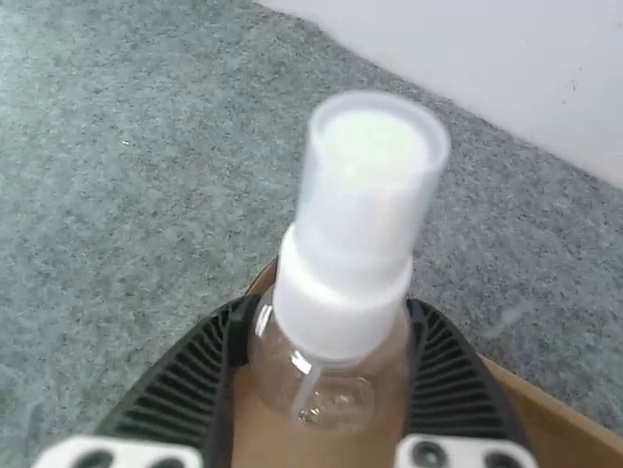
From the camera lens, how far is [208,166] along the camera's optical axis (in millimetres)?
317

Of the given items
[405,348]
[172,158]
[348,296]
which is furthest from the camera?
[172,158]

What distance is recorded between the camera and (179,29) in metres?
0.395

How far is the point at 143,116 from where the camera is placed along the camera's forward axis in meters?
0.334

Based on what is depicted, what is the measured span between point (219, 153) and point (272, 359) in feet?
0.770

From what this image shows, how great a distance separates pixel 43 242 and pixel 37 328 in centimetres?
5.6

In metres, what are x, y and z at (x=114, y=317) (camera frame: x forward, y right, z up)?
(0.242, -0.114, -0.045)

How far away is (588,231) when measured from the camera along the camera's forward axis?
342mm

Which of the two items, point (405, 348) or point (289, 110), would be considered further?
point (289, 110)

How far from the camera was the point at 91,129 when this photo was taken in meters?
0.319

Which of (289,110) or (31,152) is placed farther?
(289,110)

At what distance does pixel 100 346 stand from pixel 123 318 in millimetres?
18

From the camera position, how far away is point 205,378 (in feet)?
0.333

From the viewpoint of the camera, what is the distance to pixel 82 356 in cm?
22.7

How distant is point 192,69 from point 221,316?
30.5 centimetres

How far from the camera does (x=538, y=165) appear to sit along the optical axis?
36.7 centimetres

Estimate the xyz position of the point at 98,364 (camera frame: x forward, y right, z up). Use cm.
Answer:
(22.7, -11.4, -6.6)
